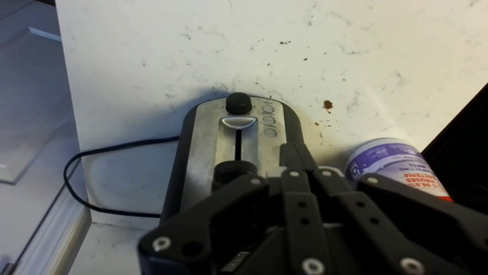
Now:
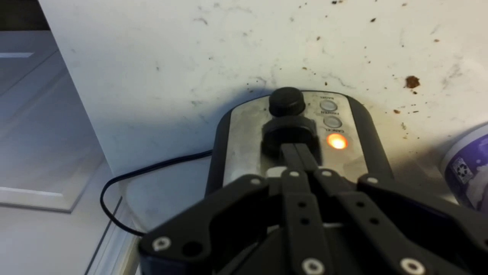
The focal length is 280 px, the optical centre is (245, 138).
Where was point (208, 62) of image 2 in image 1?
[186, 67]
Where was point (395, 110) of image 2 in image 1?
[316, 123]
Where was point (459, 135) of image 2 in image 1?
[356, 146]
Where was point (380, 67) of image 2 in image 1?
[308, 91]
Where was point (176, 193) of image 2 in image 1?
[137, 171]
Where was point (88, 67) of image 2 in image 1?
[83, 53]
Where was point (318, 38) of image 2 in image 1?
[268, 64]
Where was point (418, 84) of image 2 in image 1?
[331, 106]
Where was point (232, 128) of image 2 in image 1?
[198, 120]
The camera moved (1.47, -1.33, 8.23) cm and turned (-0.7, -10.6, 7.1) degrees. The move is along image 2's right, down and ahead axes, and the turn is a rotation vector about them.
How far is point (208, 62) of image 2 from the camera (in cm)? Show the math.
In image 1: (186, 67)
Lens distortion: small
Without the rotation = (186, 67) rotated by (0.7, 10.6, -7.1) degrees = (230, 70)
Disparity in x = 230 - 208 = 22 px
Pixels from centre = 230 - 245 = -15 px
Depth = (focal length * move right - pixels from centre * move ahead) / disparity = (280 * 1.47 - (-15) * 8.23) / 22 = (411.6 - (-123.45)) / 22 = 535.05 / 22 = 24.3 cm
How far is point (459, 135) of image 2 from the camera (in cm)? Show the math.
In image 1: (356, 146)
Lens distortion: small
Without the rotation = (356, 146) rotated by (0.7, 10.6, -7.1) degrees = (421, 125)
Disparity in x = 421 - 459 = -38 px
Pixels from centre = 421 - 245 = 176 px
Depth = (focal length * move right - pixels from centre * move ahead) / disparity = (280 * 1.47 - 176 * 8.23) / (-38) = (411.6 - 1448.48) / (-38) = -1036.88 / (-38) = 27.3 cm
